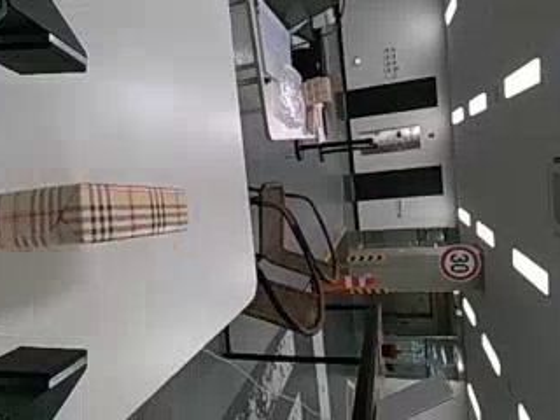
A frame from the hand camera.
In this photo, of the loose plaid box near <125, 212> and point <263, 396>, the one closer to the camera is the loose plaid box near <125, 212>.
The straight-line distance between point <307, 182> and the loose plaid box near <125, 212> is 5.05 metres.
Seen from the camera, point <307, 165> lies at a depth of 5.31 metres.
The distance from the camera to point <307, 182> is 5.23 metres.
